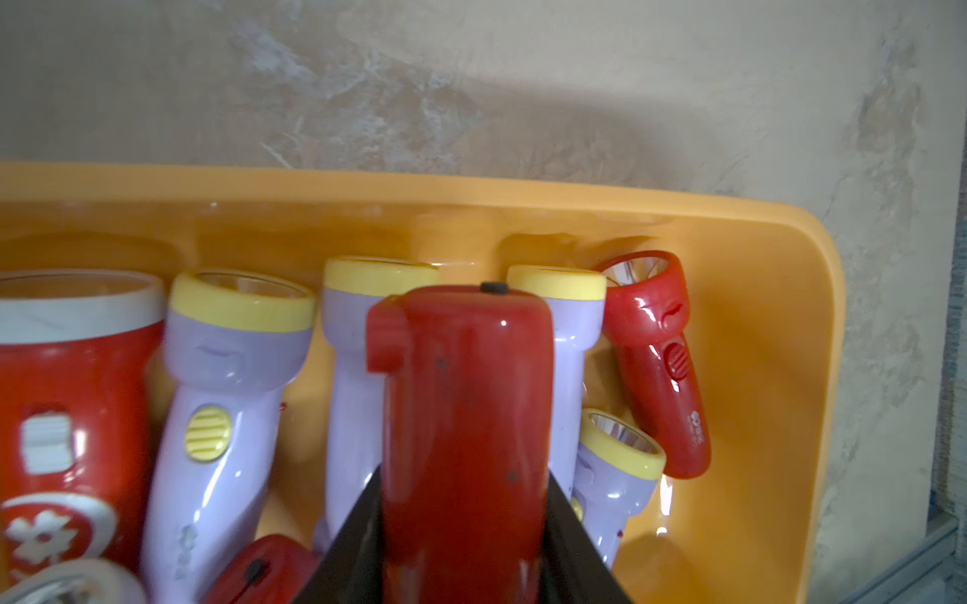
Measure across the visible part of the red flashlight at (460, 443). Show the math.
Real span: about 3.2 cm
Opposite edges: (383, 443), (549, 443)
Span in pixels = 549 - 383 = 166 px
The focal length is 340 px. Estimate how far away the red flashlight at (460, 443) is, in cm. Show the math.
Distance = focal length * real span / span in pixels = 340 * 3.2 / 166 = 6.6 cm
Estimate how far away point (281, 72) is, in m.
0.139
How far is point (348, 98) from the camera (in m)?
0.148
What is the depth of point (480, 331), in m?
0.062
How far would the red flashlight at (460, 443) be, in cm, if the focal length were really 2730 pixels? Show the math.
Distance = focal length * real span / span in pixels = 2730 * 3.2 / 166 = 52.6 cm
